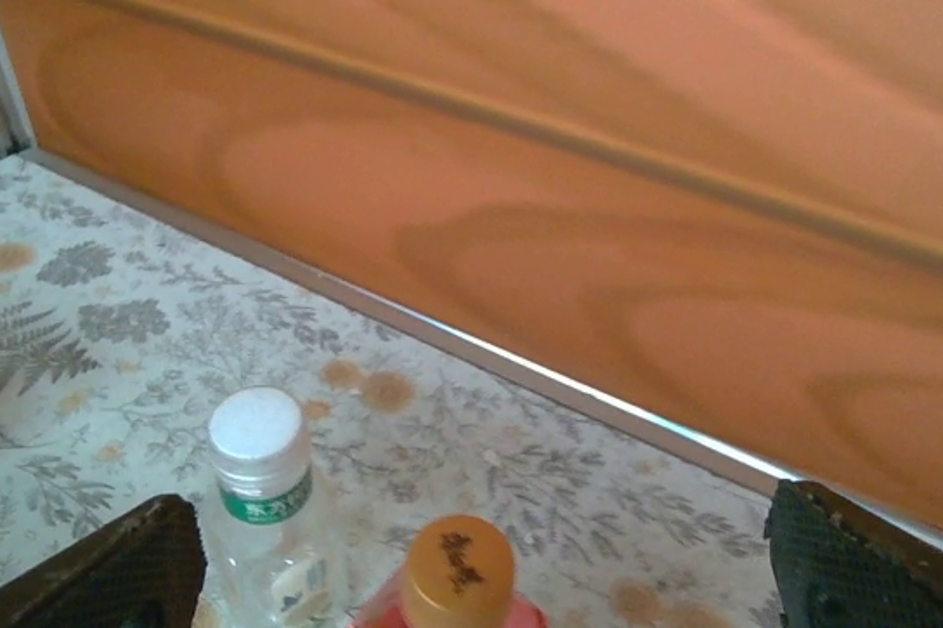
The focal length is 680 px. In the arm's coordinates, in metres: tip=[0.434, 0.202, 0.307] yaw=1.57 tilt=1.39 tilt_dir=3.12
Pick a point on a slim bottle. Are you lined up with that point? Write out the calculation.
Slim bottle: pixel (271, 531)
Where the gripper would land if lowered straight down: below the image
Gap right in the image ≈ -0.073 m
Gap up in the image ≈ 0.112 m
Image right, in the arm's axes = (cos(yaw), sin(yaw)) = (cos(1.57), sin(1.57)) = (0.001, 1.000)
Image up, in the arm's axes = (-sin(yaw), cos(yaw)) = (-1.000, 0.001)
Move = gap right × image right + gap up × image up = -0.073 × (0.001, 1.000) + 0.112 × (-1.000, 0.001) = (-0.112, -0.073) m
New position = tip + move = (0.434, 0.202) + (-0.112, -0.073) = (0.322, 0.129) m
Distance to move = √((-0.112)² + (-0.073)²) = 0.134 m
Lined up (within 0.02 m)? 0.134 ≥ 0.02, so no
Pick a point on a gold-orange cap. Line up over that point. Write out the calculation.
Gold-orange cap: pixel (460, 569)
Where the gripper would land if lowered straight down: below the image
Gap right in the image ≈ 0.002 m
Gap up in the image ≈ 0.035 m
Image right, in the arm's axes = (cos(yaw), sin(yaw)) = (cos(1.57), sin(1.57)) = (0.001, 1.000)
Image up, in the arm's axes = (-sin(yaw), cos(yaw)) = (-1.000, 0.001)
Move = gap right × image right + gap up × image up = 0.002 × (0.001, 1.000) + 0.035 × (-1.000, 0.001) = (-0.035, 0.002) m
New position = tip + move = (0.434, 0.202) + (-0.035, 0.002) = (0.399, 0.204) m
Distance to move = √((-0.035)² + 0.002²) = 0.035 m
Lined up already (within 0.02 m)? 0.035 ≥ 0.02, so no
